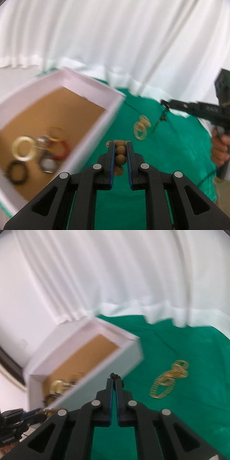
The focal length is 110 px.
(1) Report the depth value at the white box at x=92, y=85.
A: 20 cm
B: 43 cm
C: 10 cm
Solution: B
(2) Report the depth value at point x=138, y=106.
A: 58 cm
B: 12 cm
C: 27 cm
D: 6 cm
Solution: A
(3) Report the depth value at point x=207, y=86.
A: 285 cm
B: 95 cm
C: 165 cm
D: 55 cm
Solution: D
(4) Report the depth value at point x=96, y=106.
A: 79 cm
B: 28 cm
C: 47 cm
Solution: C
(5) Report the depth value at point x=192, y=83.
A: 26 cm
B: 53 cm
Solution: B
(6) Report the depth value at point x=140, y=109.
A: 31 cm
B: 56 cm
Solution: B
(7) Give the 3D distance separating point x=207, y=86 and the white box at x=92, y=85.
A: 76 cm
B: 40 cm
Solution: A
